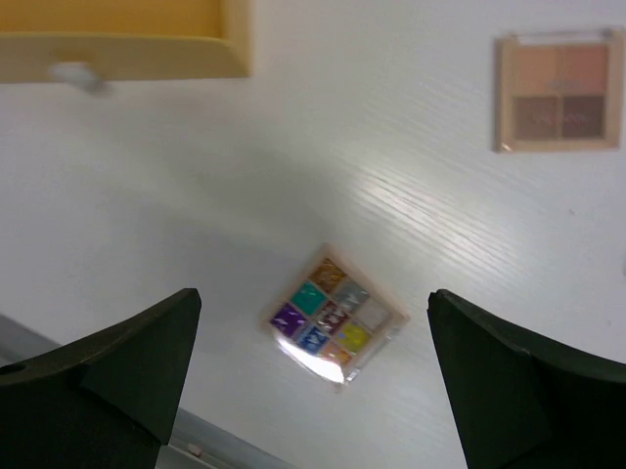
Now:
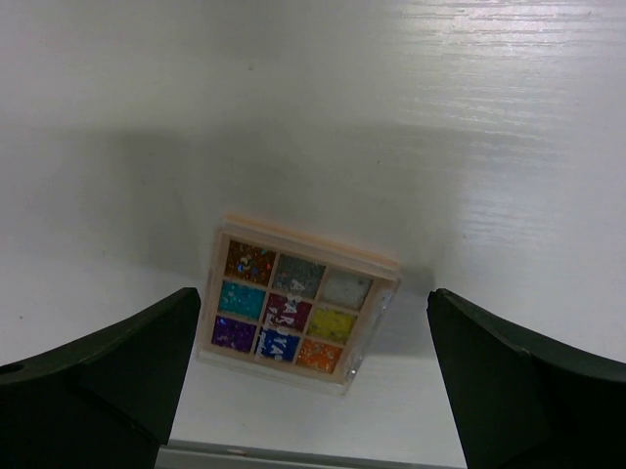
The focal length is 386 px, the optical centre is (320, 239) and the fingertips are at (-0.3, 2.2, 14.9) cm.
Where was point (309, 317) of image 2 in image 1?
[343, 326]
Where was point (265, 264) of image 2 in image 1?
[337, 280]
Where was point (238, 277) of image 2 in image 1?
[315, 282]
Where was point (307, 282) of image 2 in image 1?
[354, 302]
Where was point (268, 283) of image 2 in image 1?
[330, 294]
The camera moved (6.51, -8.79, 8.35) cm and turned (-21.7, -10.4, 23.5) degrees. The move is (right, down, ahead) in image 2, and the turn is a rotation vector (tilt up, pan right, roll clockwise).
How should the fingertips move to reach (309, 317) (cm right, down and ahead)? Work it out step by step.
In image 1: (343, 326)
Lens distortion: small
With the camera's turn undone = (343, 326) rotated by (21.7, 10.4, -23.5) degrees = (417, 150)
Parallax in y = 150 - 317 = -167 px
Pixels from centre = 150 - 239 = -89 px
Depth = (focal length · move down - pixels from centre · move ahead) / parallax = (386 · (-8.79) - (-89) · 8.35) / (-167) = (-3392.94 - (-743.15)) / (-167) = -2649.79 / (-167) = 15.9 cm
Right of the camera = (x - centre x) · depth / focal length = (309 - 320) · 15.9 / 386 = -0.5 cm
Down from the camera = (y - centre y) · depth / focal length = (317 - 239) · 15.9 / 386 = 3.2 cm
Offset = (right, down, depth) - fingertips = (-0.5, 3.2, 15.9) - (-0.3, 2.2, 14.9) = (-0.2, 1.0, 1.0) cm
Between the fingers? maybe
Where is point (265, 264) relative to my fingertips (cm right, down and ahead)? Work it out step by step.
In image 1: (337, 280)
Lens distortion: small
With the camera's turn undone = (337, 280) rotated by (21.7, 10.4, -23.5) degrees = (394, 108)
Parallax in y = 108 - 264 = -156 px
Pixels from centre = 108 - 239 = -131 px
Depth = (focal length · move down - pixels from centre · move ahead) / parallax = (386 · (-8.79) - (-131) · 8.35) / (-156) = (-3392.94 - (-1093.85)) / (-156) = -2299.09 / (-156) = 14.7 cm
Right of the camera = (x - centre x) · depth / focal length = (265 - 320) · 14.7 / 386 = -2.1 cm
Down from the camera = (y - centre y) · depth / focal length = (264 - 239) · 14.7 / 386 = 1.0 cm
Offset = (right, down, depth) - fingertips = (-2.1, 1.0, 14.7) - (-0.3, 2.2, 14.9) = (-1.8, -1.2, -0.2) cm
Between the fingers? maybe
